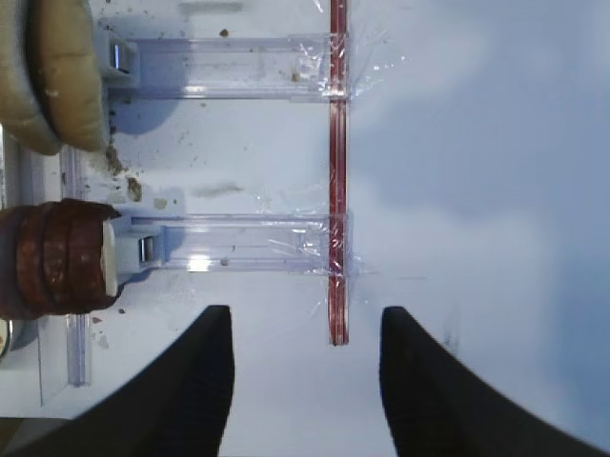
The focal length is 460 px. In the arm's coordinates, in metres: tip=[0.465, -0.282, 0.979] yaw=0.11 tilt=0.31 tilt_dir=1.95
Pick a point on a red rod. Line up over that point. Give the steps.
Red rod: pixel (337, 286)
Where the gripper would land: (328, 246)
Offset right in the picture: about 0.006 m
Offset up in the picture: about -0.026 m
Picture right, in the arm's axes = (cos(yaw), sin(yaw)) = (cos(0.11), sin(0.11)) = (0.994, 0.110)
Picture up, in the arm's axes = (-sin(yaw), cos(yaw)) = (-0.110, 0.994)
Move = offset right * picture right + offset up * picture up = 0.006 * (0.994, 0.110) + (-0.026) * (-0.110, 0.994) = (0.009, -0.025) m
Goal = tip + move = (0.465, -0.282) + (0.009, -0.025) = (0.474, -0.307) m
Length of the move = sqrt(0.009^2 + (-0.025)^2) = 0.027 m
Already lined up (within 0.02 m)? 0.027 >= 0.02, so no
